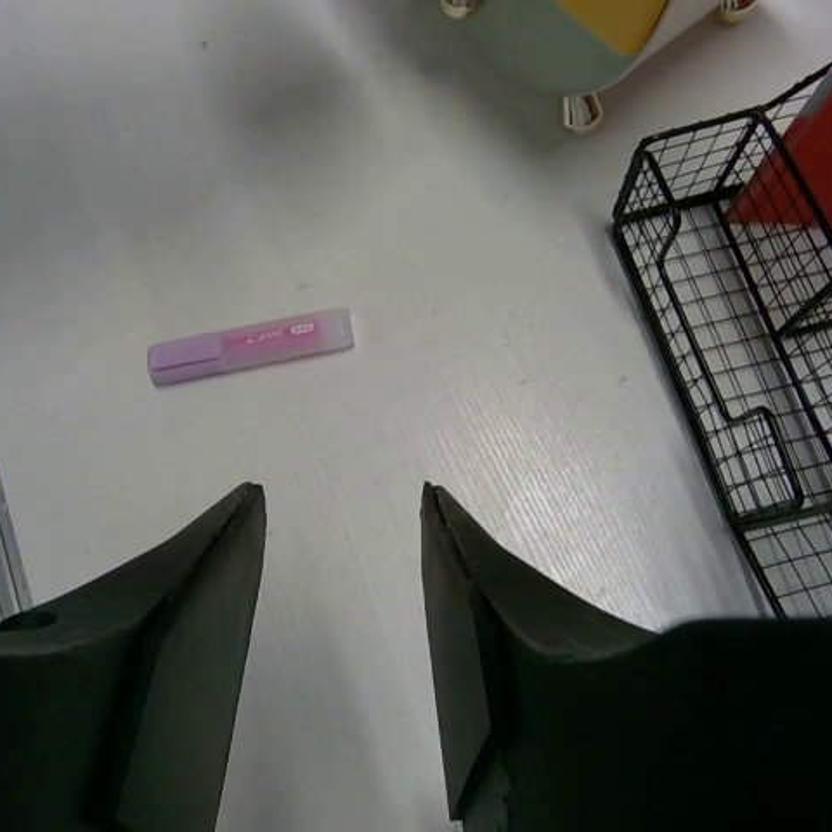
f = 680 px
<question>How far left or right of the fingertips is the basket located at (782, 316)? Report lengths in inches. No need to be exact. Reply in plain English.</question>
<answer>Seen from the wrist camera, the basket located at (782, 316) is offset from the fingertips by 9 in right.</answer>
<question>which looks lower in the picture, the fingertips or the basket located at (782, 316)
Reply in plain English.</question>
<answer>The fingertips are lower in the picture.</answer>
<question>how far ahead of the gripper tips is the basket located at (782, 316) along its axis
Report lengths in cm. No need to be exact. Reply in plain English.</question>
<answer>In the gripper's forward direction, the gap from the tips to the basket located at (782, 316) measures 20 cm.</answer>
